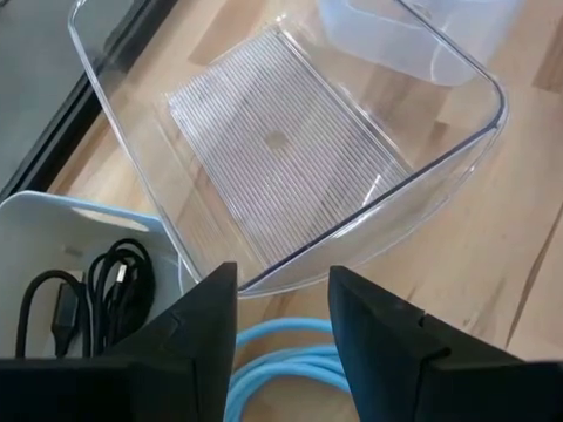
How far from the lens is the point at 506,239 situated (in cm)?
24.2

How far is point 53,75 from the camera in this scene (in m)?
1.640

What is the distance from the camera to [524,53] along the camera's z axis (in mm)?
281

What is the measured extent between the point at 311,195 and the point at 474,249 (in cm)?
10.8

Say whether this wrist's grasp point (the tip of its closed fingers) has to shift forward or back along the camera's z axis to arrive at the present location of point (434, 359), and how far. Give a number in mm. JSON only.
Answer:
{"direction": "back", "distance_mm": 50}

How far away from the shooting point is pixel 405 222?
257 mm

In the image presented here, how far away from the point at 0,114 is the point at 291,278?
1954 millimetres

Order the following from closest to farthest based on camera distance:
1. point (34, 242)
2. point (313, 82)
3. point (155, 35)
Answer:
1. point (34, 242)
2. point (313, 82)
3. point (155, 35)

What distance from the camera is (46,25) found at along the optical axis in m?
1.763

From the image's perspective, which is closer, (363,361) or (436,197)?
(363,361)

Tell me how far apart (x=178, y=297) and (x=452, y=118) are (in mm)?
229

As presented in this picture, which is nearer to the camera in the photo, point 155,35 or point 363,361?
point 363,361

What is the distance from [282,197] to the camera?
27.9 centimetres

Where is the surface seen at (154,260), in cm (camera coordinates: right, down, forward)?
(-9.5, 3.7, 27.5)

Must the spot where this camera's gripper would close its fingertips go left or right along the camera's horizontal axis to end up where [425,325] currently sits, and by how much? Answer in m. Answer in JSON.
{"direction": "right", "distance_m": 0.026}

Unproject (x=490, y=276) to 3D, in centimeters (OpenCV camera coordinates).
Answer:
(12.4, 3.9, 23.7)

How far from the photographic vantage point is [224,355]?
84 mm

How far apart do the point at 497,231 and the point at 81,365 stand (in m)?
0.259

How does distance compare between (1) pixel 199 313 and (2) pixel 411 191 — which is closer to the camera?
(1) pixel 199 313

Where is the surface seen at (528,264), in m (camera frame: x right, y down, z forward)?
(0.145, 0.032, 0.235)

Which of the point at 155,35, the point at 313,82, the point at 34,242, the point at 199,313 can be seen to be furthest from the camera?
the point at 155,35

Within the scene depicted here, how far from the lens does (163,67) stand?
345mm

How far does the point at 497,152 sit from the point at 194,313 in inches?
9.92

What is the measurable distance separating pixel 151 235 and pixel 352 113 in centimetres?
17.3

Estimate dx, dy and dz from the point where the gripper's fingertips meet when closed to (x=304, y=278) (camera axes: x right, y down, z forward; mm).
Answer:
(14, 25, 147)

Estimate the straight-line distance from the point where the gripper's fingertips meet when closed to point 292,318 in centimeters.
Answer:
12.5

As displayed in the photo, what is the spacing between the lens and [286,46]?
325mm
